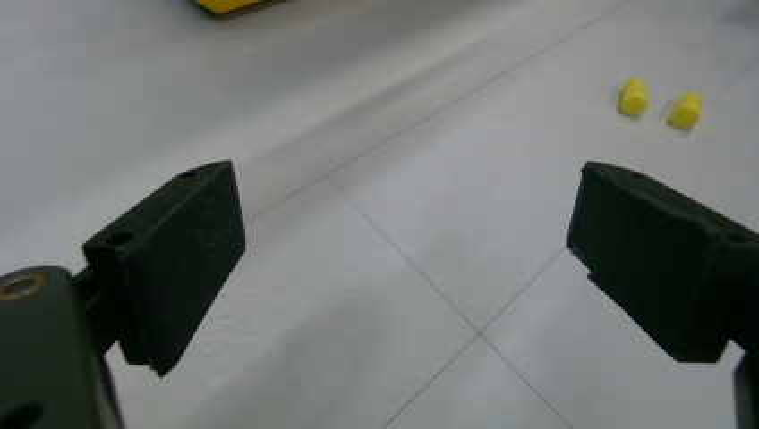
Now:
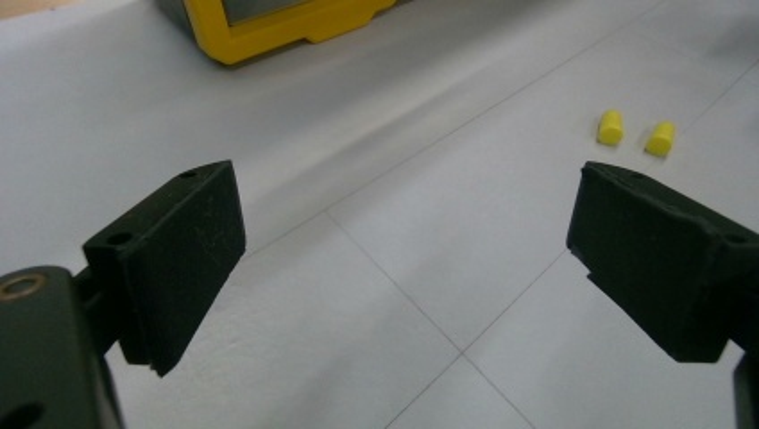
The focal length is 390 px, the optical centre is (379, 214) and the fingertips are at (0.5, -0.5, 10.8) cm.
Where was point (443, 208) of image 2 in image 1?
[455, 176]
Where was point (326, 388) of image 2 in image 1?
[330, 370]
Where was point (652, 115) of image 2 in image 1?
[676, 85]
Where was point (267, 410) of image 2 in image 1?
[264, 394]
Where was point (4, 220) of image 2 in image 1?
out of view
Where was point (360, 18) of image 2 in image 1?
out of view
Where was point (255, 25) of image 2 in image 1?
out of view
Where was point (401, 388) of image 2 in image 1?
[414, 371]
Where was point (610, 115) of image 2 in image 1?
[633, 83]
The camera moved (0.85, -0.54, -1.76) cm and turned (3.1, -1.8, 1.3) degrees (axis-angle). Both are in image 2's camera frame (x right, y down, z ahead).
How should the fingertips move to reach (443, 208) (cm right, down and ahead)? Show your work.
In image 1: (455, 176)
Lens distortion: small
Corrected for the turn = (455, 176) rotated by (-3.1, 1.8, -1.3) degrees = (467, 195)
Disparity in x = 467 - 443 = 24 px
Pixels from centre = 467 - 379 = 88 px
Depth = (focal length · move right - pixels from centre · move ahead) / disparity = (390 · 0.85 - 88 · (-1.76)) / 24 = (331.5 - (-154.88)) / 24 = 486.38 / 24 = 20.3 cm
Right of the camera = (x - centre x) · depth / focal length = (443 - 379) · 20.3 / 390 = 3.3 cm
Down from the camera = (y - centre y) · depth / focal length = (208 - 214) · 20.3 / 390 = -0.3 cm
From the fingertips = (right, down, depth) - fingertips = (3.3, -0.3, 20.3) - (0.5, -0.5, 10.8) = (2.8, 0.2, 9.5) cm
Between the fingers? no
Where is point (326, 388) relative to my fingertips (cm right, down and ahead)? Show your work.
In image 1: (330, 370)
Lens distortion: small
Corrected for the turn = (330, 370) rotated by (-3.1, 1.8, -1.3) degrees = (345, 395)
Disparity in x = 345 - 326 = 19 px
Pixels from centre = 345 - 379 = -34 px
Depth = (focal length · move right - pixels from centre · move ahead) / disparity = (390 · 0.85 - (-34) · (-1.76)) / 19 = (331.5 - 59.84) / 19 = 271.66 / 19 = 14.3 cm
Right of the camera = (x - centre x) · depth / focal length = (326 - 379) · 14.3 / 390 = -1.9 cm
Down from the camera = (y - centre y) · depth / focal length = (388 - 214) · 14.3 / 390 = 6.4 cm
From the fingertips = (right, down, depth) - fingertips = (-1.9, 6.4, 14.3) - (0.5, -0.5, 10.8) = (-2.4, 6.9, 3.5) cm
Between the fingers? no
